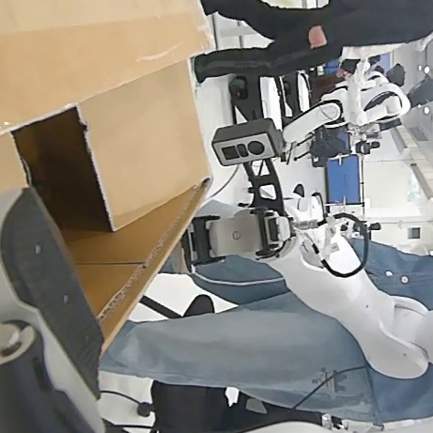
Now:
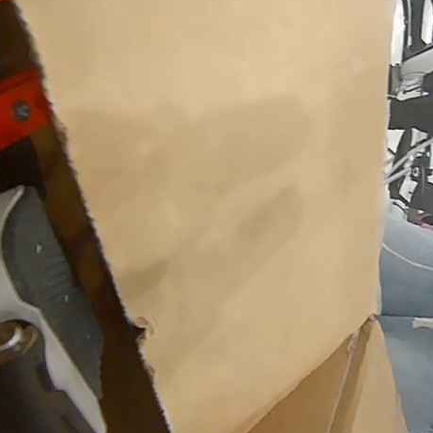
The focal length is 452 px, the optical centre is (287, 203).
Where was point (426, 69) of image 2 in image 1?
[306, 130]
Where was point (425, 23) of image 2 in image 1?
[301, 96]
